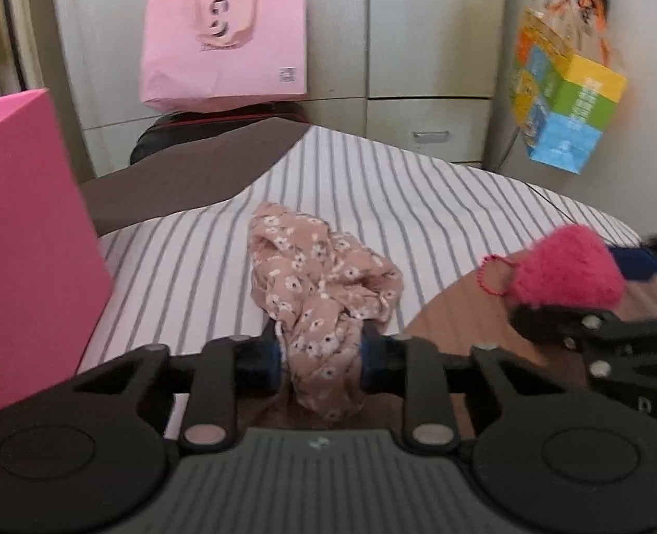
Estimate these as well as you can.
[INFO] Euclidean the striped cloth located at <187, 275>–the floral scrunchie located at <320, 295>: 0.097 m
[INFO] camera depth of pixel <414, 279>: 0.205 m
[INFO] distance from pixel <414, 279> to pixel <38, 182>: 0.185 m
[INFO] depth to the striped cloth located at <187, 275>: 0.205 m
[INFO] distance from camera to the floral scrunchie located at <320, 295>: 0.141 m
